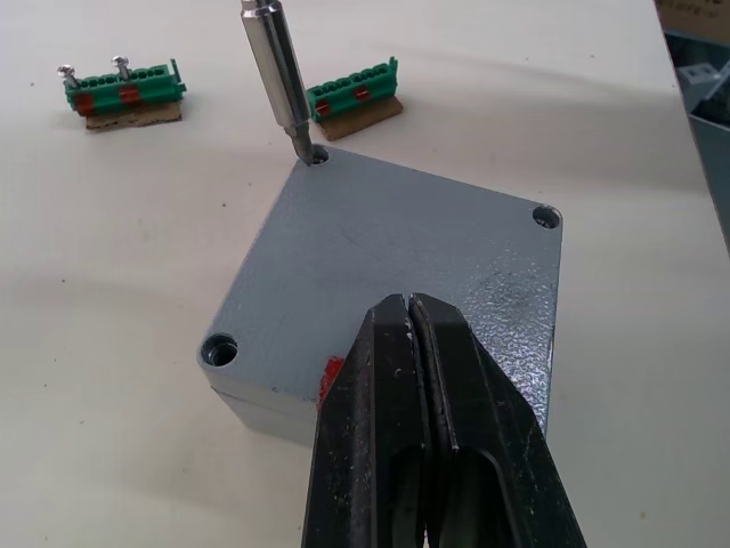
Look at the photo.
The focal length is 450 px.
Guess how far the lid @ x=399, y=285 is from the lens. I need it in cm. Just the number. 10.8
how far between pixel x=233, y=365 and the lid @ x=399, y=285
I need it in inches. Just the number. 1.7
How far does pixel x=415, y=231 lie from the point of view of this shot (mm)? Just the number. 117
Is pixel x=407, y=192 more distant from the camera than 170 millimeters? no
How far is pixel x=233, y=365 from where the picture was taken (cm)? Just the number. 9.4
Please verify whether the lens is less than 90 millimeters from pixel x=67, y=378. no
